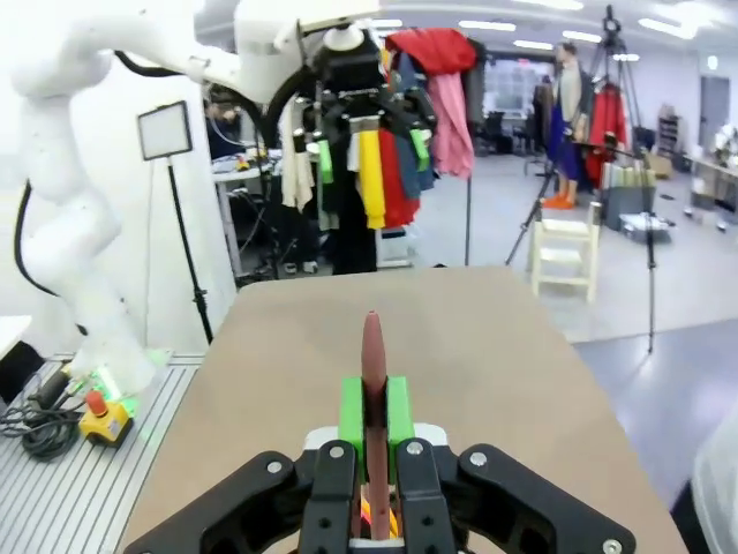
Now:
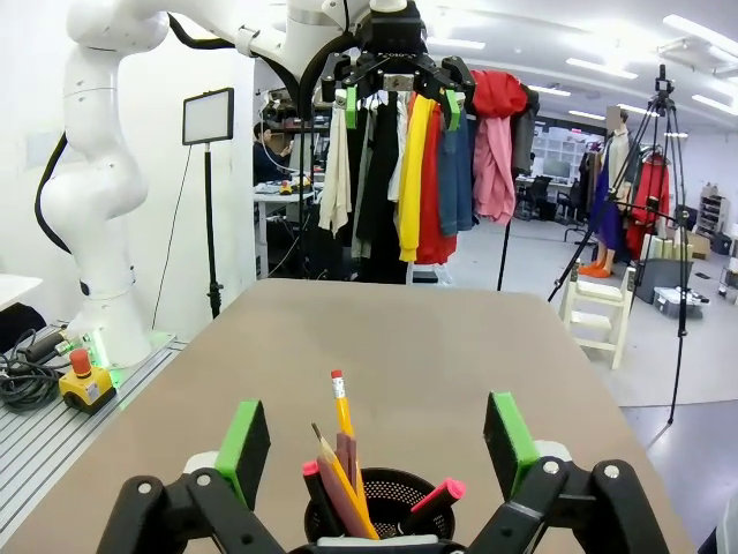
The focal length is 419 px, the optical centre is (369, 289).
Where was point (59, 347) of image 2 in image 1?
[69, 389]
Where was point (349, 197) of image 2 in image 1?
[310, 173]
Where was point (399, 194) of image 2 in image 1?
[359, 165]
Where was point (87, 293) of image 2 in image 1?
[85, 334]
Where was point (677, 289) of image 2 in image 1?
[642, 215]
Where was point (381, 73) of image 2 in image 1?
[346, 117]
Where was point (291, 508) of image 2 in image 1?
hidden
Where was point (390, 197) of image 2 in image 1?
[350, 168]
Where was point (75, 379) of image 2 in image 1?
[94, 419]
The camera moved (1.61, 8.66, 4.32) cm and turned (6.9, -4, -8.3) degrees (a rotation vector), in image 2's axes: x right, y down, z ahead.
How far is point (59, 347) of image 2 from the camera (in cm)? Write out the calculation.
Match in image 1: (69, 389)
Lens distortion: too large to triangulate
Estimated depth ≈ 66.0 cm
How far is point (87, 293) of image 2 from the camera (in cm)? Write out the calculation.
Match in image 1: (85, 334)
Lens distortion: too large to triangulate
Estimated depth ≈ 67.9 cm
